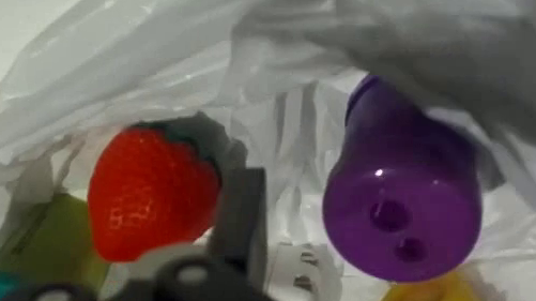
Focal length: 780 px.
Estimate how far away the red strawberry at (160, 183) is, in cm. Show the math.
Real size ≈ 4.3 cm
Endpoints: (89, 207), (213, 167)
Size in pixels = √((213 - 89)² + (207 - 167)²) = 130 px
Distance = focal length × real size / size in pixels = 780 × 4.3 / 130 = 25.8 cm
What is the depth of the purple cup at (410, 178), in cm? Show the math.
Real size ≈ 4.9 cm
Endpoints: (383, 279), (427, 117)
Size in pixels = √((427 - 383)² + (279 - 117)²) = 168 px
Distance = focal length × real size / size in pixels = 780 × 4.9 / 168 = 22.8 cm
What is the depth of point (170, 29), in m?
0.226
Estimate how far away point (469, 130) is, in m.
0.224
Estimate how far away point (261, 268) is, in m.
0.142
